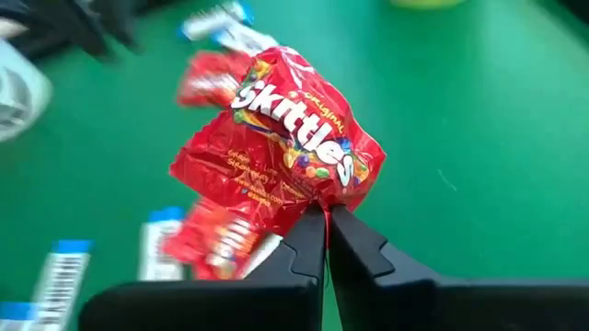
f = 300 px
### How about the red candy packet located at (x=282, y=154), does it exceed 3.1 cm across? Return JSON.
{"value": true}

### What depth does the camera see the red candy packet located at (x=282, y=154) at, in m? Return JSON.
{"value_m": 0.11}

